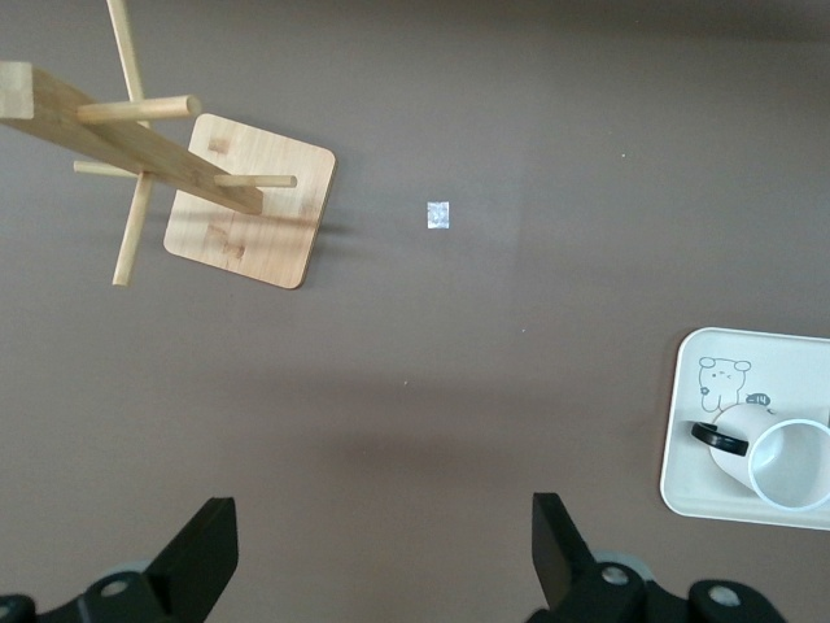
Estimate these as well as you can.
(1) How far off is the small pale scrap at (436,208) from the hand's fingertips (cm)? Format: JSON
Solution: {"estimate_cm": 44.2}
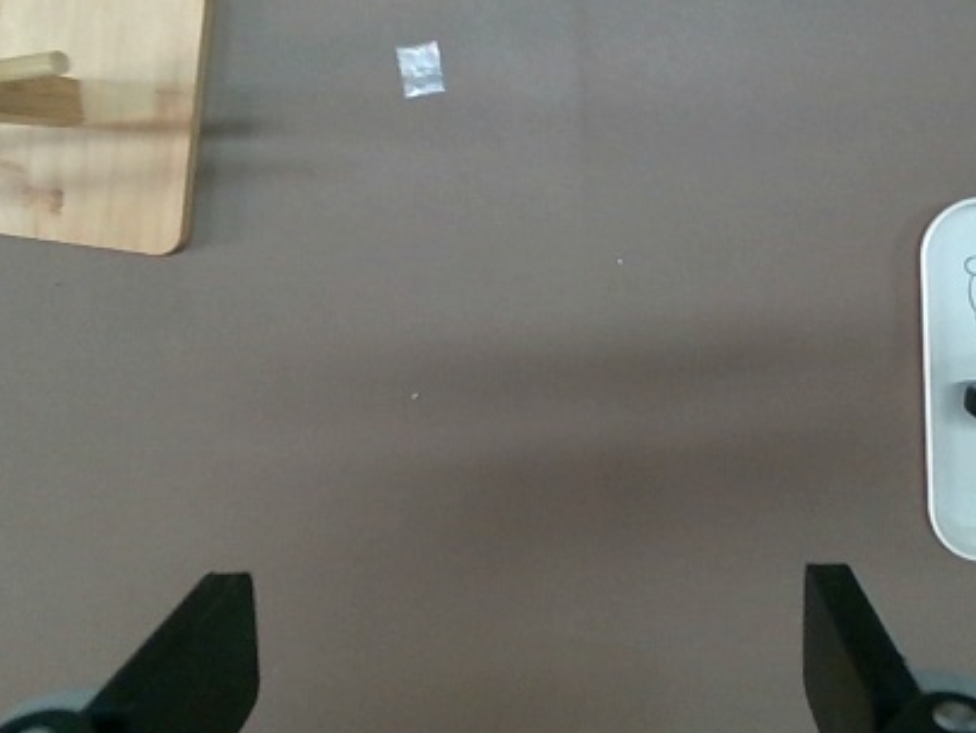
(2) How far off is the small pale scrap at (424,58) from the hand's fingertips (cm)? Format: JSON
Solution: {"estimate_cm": 42.4}
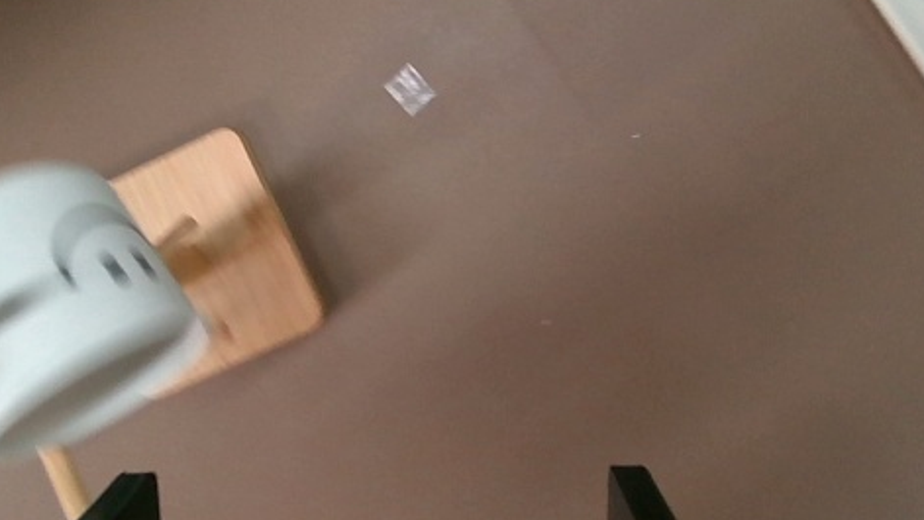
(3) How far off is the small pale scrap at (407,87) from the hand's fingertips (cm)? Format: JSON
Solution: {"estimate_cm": 40.4}
